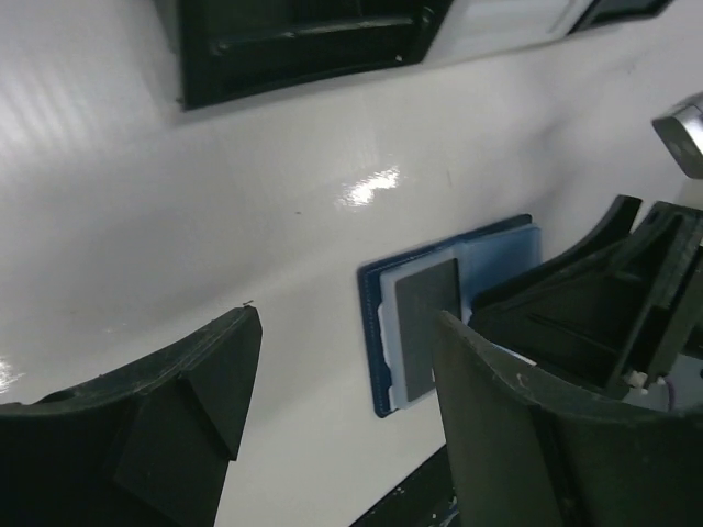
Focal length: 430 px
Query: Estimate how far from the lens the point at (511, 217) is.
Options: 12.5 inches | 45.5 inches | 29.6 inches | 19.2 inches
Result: 12.5 inches
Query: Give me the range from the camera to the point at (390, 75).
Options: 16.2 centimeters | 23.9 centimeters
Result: 23.9 centimeters
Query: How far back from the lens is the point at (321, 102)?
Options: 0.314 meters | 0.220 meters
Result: 0.220 meters
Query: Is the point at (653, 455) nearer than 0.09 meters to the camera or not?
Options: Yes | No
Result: Yes
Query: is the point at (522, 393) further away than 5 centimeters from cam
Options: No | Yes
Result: Yes
